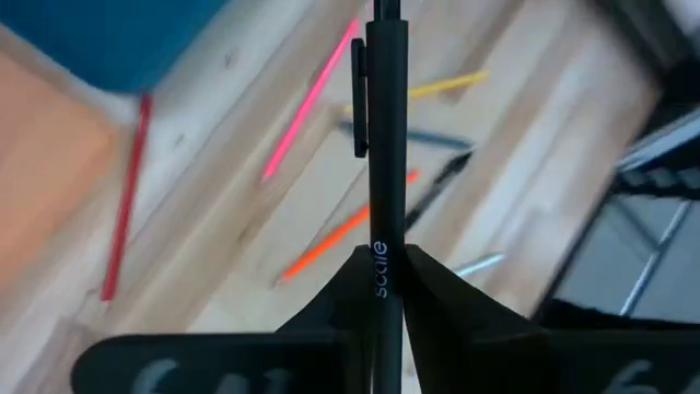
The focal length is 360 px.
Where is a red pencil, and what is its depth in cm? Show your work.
Pixel: (120, 234)
Edges: (106, 301), (149, 95)
Size in the image = √((149 - 106)² + (301 - 95)²) = 210 px
Actual size ≈ 16.4 cm
Distance from the camera = focal length · actual size / size in the image = 360 · 16.4 / 210 = 28.1 cm
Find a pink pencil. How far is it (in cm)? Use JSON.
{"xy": [319, 83], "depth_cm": 31.6}
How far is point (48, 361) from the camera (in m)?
0.266
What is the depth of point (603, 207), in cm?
45.1
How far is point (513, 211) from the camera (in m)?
0.401
